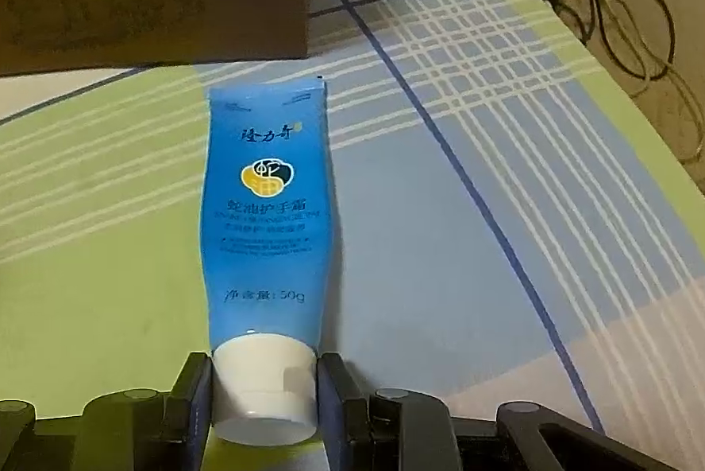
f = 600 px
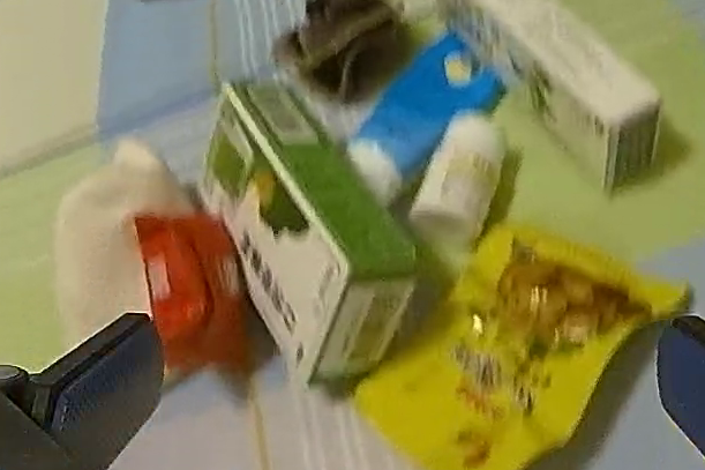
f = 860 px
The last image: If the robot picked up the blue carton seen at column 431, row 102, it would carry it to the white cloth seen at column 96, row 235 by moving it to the left in the frame.
